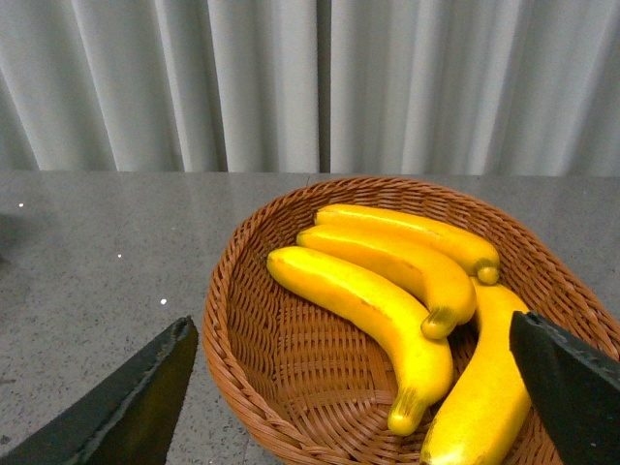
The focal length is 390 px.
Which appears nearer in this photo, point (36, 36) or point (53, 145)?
point (36, 36)

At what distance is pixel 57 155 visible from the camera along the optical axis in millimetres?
654

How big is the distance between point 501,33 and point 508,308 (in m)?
0.437

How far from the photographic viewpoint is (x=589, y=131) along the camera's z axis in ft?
1.983

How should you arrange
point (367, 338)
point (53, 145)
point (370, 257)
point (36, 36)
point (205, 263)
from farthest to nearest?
1. point (53, 145)
2. point (36, 36)
3. point (205, 263)
4. point (370, 257)
5. point (367, 338)

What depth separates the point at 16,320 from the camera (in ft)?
1.099

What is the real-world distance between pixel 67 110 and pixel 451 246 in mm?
635

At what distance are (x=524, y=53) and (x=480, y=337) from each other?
493mm

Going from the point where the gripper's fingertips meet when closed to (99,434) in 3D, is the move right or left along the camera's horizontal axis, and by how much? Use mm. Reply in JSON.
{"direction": "left", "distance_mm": 41}

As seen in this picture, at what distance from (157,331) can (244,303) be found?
0.088 m

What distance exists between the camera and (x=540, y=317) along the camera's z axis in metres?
0.089

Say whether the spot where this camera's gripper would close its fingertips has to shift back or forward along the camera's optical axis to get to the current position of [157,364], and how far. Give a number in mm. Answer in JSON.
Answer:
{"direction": "back", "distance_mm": 24}

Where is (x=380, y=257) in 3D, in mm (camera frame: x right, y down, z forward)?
(60, 17, 333)

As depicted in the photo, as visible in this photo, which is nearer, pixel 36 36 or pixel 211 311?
pixel 211 311

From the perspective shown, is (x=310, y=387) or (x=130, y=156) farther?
(x=130, y=156)

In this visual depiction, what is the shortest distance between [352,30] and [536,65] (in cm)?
27.8

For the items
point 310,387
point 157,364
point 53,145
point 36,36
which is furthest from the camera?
point 53,145

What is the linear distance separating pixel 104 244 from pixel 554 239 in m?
0.525

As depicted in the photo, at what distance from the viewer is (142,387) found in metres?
0.070

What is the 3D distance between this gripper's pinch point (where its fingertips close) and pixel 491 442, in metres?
0.146

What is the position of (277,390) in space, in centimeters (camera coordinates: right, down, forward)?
(-2.2, 10.3, 25.8)

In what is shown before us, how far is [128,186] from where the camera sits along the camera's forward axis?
59.6 centimetres

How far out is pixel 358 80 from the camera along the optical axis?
0.583 meters

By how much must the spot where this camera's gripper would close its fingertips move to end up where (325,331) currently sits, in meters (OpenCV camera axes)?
(0.004, 0.054, 0.212)

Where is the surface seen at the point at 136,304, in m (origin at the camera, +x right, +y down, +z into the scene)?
(-0.160, 0.062, 0.352)

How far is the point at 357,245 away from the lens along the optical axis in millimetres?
347

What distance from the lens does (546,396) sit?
0.261 ft
